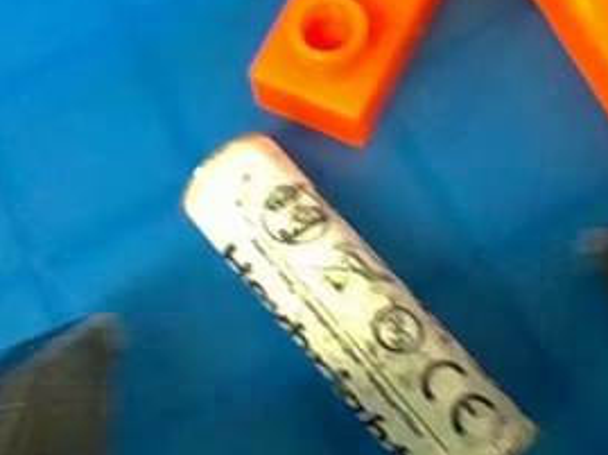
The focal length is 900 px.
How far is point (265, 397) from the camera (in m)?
0.109
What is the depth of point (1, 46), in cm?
12.8
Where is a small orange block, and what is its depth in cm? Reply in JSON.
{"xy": [333, 55], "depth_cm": 10.4}
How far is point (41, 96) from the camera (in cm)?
12.5
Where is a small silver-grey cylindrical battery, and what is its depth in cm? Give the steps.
Pixel: (389, 356)
Opposite edges: (310, 355), (396, 278)
Size in the image = sqrt((396 - 310)^2 + (355 - 278)^2) = 115 px
Physical size ≈ 1.3 cm
Depth = focal length * physical size / size in the image = 900 * 1.3 / 115 = 10.2 cm
